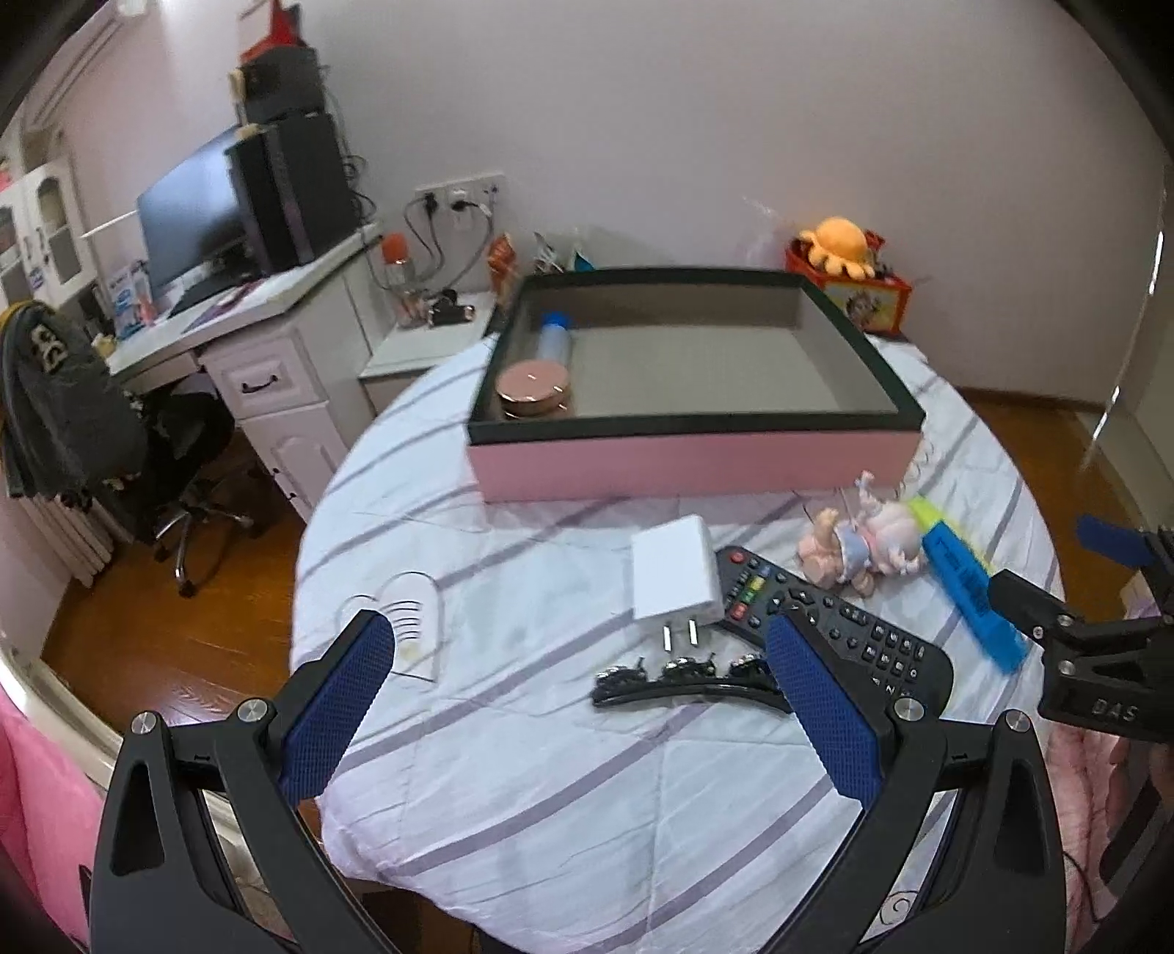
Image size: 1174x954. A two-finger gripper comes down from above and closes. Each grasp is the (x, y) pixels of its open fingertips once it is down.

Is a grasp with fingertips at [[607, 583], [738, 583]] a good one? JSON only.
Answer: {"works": true}

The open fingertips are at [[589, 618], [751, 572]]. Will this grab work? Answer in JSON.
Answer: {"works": true}

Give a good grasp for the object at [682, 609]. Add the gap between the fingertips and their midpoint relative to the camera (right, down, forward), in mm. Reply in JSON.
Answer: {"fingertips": [[610, 594], [734, 585]], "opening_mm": 62, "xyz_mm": [47, 52, 212]}

